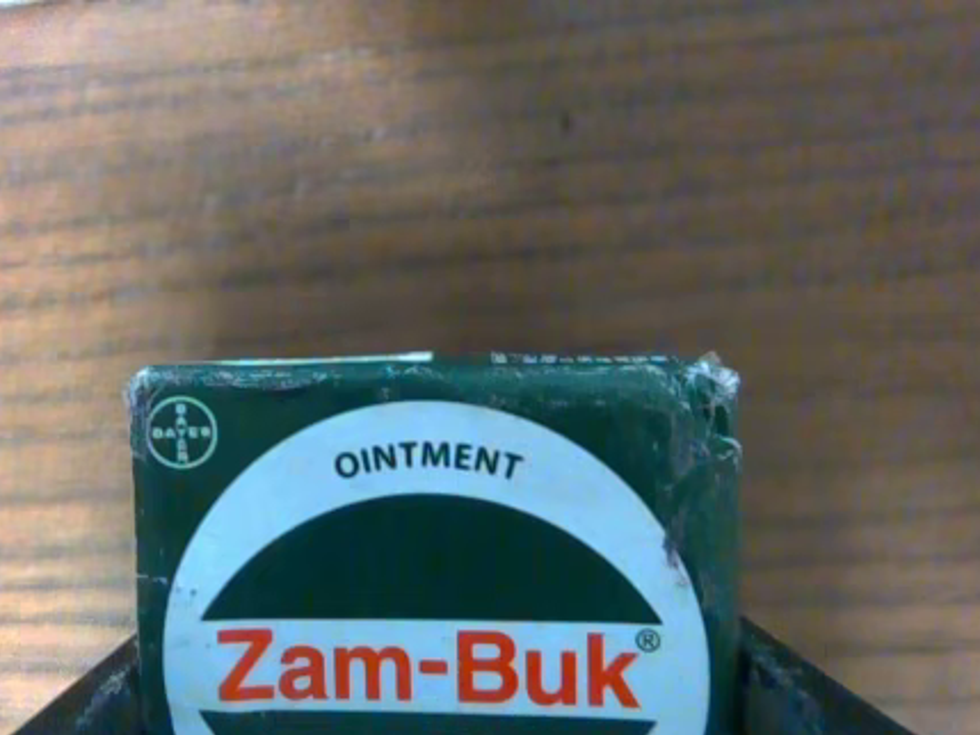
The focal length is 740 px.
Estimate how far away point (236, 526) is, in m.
0.072
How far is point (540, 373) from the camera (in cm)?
7.0
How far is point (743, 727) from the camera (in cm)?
7.0
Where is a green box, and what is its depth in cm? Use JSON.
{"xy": [439, 526], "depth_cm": 7.1}
